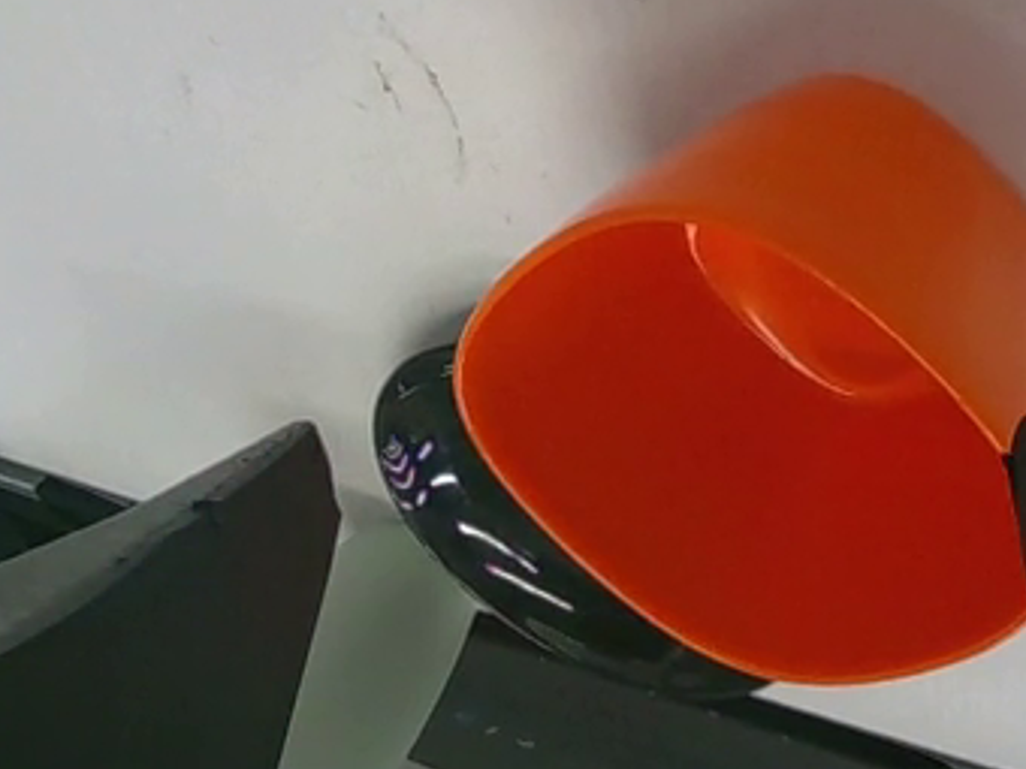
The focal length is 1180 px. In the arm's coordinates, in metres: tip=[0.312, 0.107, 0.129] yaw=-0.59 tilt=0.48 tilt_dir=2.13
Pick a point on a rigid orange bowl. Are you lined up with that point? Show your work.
Rigid orange bowl: pixel (774, 396)
Going straight down, the gripper lands at: (812, 236)
Offset right in the image ~ -0.024 m
Offset up in the image ~ -0.092 m
Image right, in the arm's axes = (cos(yaw), sin(yaw)) = (cos(-0.59), sin(-0.59)) = (0.831, -0.556)
Image up, in the arm's axes = (-sin(yaw), cos(yaw)) = (0.556, 0.831)
Move = offset right * image right + offset up * image up = -0.024 * (0.831, -0.556) + (-0.092) * (0.556, 0.831) = (-0.071, -0.063) m
New position = tip + move = (0.312, 0.107) + (-0.071, -0.063) = (0.241, 0.044) m
Length of the move = sqrt((-0.071)**2 + (-0.063)**2) = 0.095 m
Lined up (within 0.02 m)? 0.095 >= 0.02, so no
